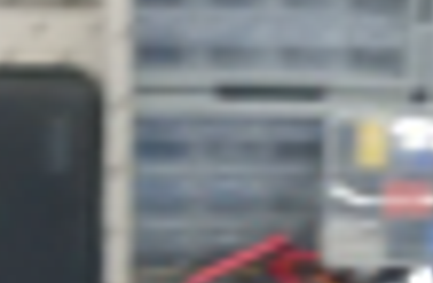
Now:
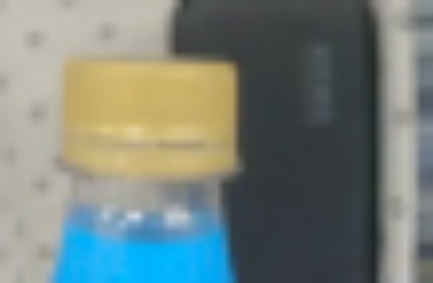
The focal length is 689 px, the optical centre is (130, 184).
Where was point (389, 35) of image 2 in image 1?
[109, 114]
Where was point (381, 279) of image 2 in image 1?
[100, 280]
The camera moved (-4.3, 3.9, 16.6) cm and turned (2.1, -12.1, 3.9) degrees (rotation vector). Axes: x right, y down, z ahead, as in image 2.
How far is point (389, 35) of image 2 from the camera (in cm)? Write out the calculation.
Same point in image 1: (109, 114)
Lens distortion: too large to triangulate
Depth ≈ 31.9 cm
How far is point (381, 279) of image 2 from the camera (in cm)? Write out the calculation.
Same point in image 1: (100, 280)
Lens distortion: too large to triangulate
Depth ≈ 36.4 cm
